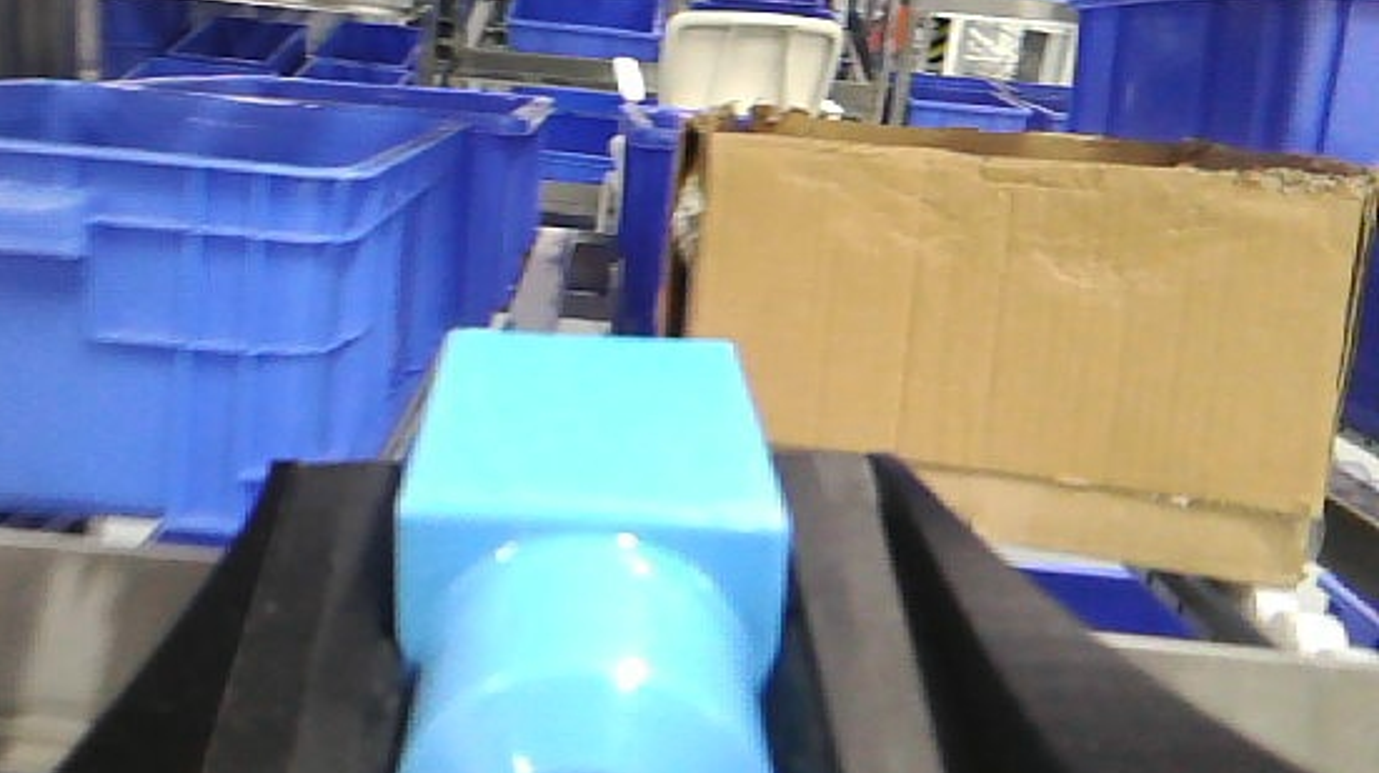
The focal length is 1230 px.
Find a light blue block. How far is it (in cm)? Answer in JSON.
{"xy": [594, 481], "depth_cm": 9.7}
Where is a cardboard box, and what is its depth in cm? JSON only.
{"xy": [1007, 313], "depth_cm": 57.8}
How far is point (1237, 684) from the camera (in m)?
0.486
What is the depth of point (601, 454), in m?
0.102
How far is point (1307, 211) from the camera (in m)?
0.548
